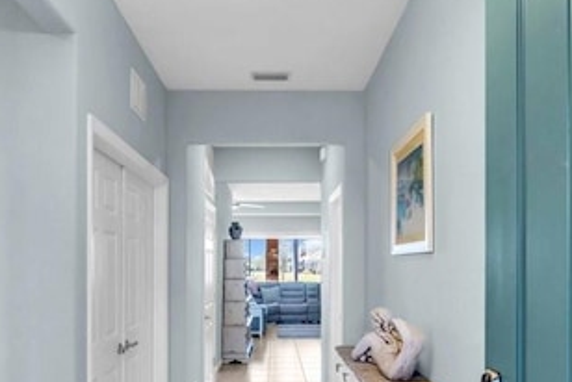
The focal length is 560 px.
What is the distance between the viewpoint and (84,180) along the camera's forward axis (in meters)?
2.35

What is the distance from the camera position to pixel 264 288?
40.3 feet

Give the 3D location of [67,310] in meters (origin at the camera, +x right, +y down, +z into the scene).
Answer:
(-0.88, 0.49, 2.18)

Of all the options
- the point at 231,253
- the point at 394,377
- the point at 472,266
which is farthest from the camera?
the point at 231,253

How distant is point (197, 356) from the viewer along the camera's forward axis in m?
4.38

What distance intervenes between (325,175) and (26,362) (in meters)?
4.07

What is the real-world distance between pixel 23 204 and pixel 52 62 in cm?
58

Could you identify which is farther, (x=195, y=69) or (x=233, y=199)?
(x=233, y=199)

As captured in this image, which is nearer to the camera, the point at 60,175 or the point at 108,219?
the point at 60,175

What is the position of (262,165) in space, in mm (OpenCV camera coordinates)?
(-273, -263, 6516)

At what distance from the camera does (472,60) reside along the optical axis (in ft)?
6.56

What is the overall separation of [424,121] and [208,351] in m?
3.91

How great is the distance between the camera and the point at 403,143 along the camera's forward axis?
114 inches

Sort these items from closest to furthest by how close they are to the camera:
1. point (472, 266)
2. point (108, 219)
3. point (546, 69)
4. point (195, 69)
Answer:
point (546, 69)
point (472, 266)
point (108, 219)
point (195, 69)

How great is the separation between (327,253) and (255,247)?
833 centimetres

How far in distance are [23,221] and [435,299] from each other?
5.67ft

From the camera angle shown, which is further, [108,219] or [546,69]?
[108,219]

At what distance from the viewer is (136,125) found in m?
3.27

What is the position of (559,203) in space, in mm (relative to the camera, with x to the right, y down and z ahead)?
(391, 21, 809)

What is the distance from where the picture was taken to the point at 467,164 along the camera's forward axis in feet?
6.64

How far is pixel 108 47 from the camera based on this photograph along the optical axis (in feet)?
9.10

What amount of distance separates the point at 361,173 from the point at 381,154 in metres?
0.56

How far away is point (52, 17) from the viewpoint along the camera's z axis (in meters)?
2.18
